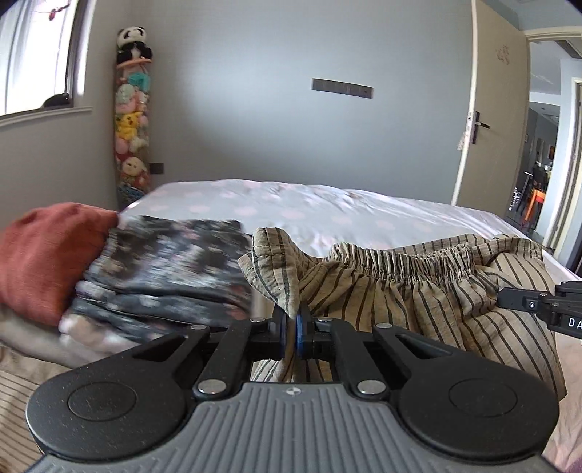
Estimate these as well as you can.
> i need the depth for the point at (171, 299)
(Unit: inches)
approx. 10.7 inches
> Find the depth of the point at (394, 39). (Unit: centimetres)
approx. 139.5 centimetres
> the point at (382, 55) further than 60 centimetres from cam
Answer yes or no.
yes
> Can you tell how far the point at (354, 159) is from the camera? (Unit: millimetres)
approx. 1782 millimetres
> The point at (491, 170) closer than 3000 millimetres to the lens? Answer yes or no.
yes
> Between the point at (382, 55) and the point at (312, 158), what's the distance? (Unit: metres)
approx. 0.913 metres
